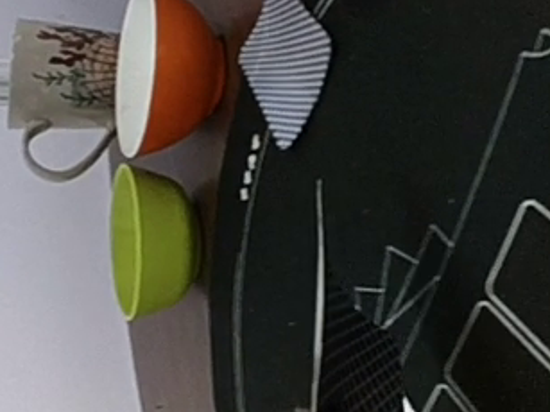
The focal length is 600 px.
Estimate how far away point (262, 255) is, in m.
0.315
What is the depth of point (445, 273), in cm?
18.9
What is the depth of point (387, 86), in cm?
22.3
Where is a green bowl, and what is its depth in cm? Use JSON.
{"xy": [156, 244], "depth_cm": 37.7}
